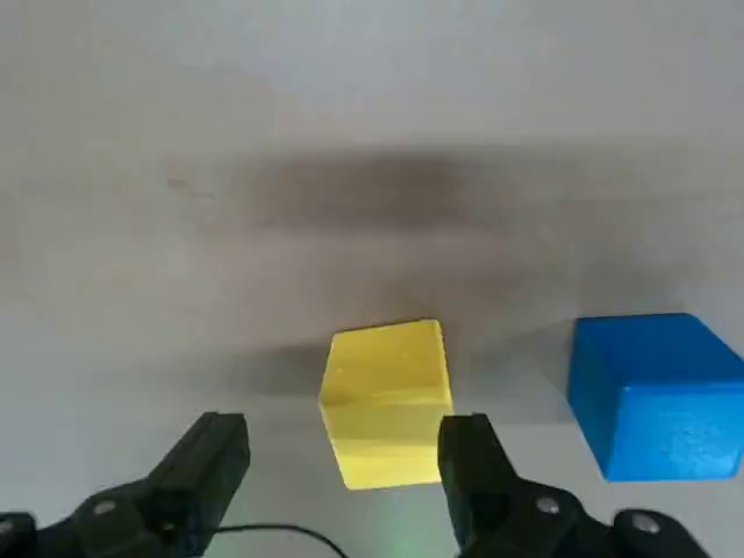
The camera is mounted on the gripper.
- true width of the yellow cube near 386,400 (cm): 4.8
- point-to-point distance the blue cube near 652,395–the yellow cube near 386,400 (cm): 9.4
